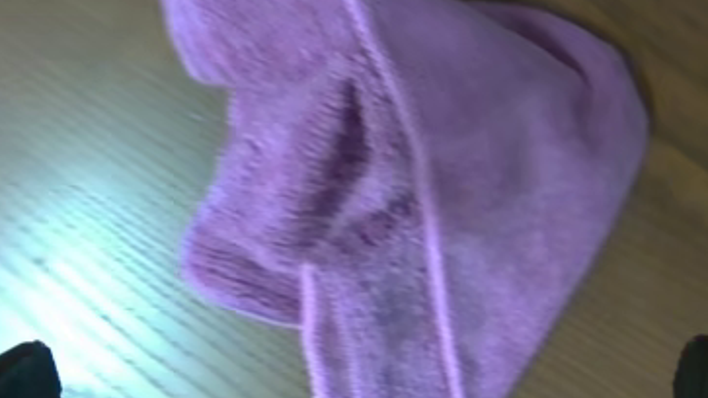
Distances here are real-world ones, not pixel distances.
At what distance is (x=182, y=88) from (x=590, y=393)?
198 mm

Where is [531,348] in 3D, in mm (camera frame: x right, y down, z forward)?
(65, 54, 235)

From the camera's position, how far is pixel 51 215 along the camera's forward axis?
25.6 centimetres

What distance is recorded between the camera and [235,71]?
229 mm

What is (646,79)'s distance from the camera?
236mm

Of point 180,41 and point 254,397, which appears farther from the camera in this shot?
point 254,397

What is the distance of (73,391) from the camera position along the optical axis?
26.1 centimetres

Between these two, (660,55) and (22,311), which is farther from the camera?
(22,311)

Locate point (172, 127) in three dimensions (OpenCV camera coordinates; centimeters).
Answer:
(-7.2, -2.8, 25.0)

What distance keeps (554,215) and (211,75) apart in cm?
13.4

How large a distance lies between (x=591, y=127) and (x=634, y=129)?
2.1 centimetres

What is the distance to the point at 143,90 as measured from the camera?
0.817ft

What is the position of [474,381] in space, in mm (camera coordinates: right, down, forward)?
(43, 65, 231)

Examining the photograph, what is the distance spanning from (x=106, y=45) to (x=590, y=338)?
0.221 metres

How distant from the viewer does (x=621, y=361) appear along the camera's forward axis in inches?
9.67

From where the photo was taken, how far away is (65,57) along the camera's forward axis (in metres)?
0.250

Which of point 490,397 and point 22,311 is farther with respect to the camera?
point 22,311

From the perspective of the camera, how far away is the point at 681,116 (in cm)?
23.6

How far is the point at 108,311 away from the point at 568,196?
7.20 inches

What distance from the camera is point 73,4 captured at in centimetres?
24.8

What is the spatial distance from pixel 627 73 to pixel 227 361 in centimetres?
19.1
